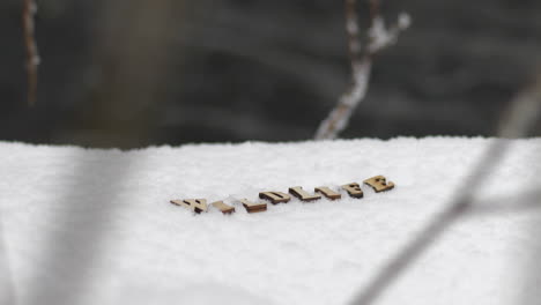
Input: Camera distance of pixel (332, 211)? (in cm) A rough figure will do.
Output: 62 cm.
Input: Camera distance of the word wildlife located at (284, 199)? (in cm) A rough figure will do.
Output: 63 cm.
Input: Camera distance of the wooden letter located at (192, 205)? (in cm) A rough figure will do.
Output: 61 cm.
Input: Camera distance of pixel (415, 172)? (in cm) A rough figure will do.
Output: 69 cm.
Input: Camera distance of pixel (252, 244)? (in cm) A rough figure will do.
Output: 56 cm.
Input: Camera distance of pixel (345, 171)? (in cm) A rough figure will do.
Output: 70 cm.
